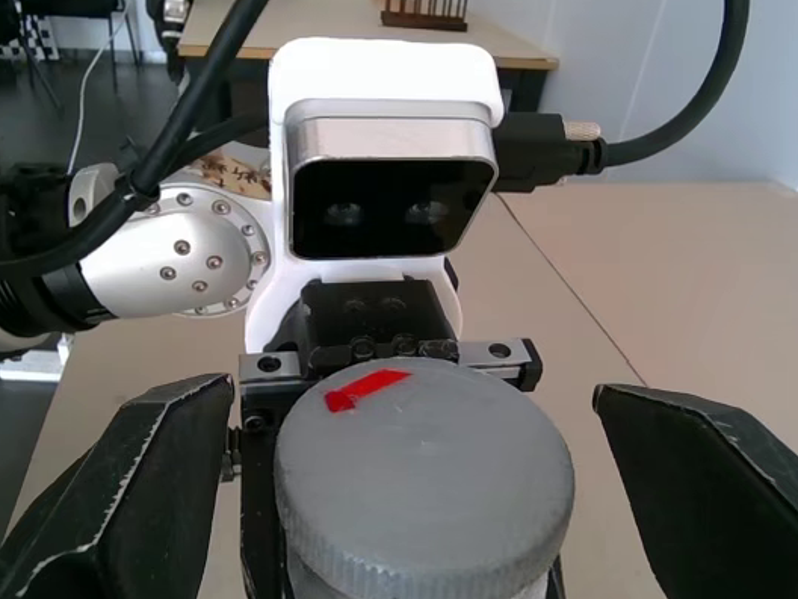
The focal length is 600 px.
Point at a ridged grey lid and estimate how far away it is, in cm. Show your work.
Pixel: (420, 472)
Edges: (277, 487), (573, 487)
Apparent size = 573 - 277 = 296 px
Physical size ≈ 4.3 cm
Distance = focal length · physical size / apparent size = 600 · 4.3 / 296 = 8.7 cm
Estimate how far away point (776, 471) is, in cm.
6.7
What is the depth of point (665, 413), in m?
0.08
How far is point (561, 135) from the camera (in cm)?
13.6
